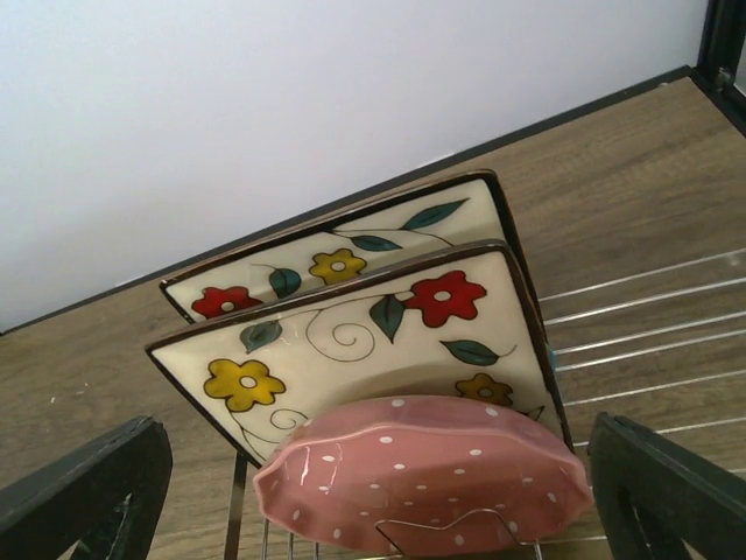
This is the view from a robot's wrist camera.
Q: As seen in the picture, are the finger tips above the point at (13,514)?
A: Yes.
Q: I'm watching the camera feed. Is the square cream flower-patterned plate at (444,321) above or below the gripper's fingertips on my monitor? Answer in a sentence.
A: In the picture, the square cream flower-patterned plate at (444,321) is above the gripper's fingertips.
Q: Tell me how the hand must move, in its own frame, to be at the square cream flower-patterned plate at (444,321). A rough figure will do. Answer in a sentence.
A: Using the gripper's own axes, the move from the fingertips to the square cream flower-patterned plate at (444,321) is 3 centimetres right, 5 centimetres down and 13 centimetres forward.
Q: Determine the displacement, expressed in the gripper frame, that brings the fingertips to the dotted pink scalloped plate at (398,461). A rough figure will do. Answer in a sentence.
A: You'd move 1 centimetre right, 13 centimetres down and 12 centimetres forward.
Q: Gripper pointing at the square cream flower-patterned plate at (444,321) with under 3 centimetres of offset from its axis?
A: No.
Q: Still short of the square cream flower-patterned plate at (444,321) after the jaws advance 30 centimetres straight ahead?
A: No.
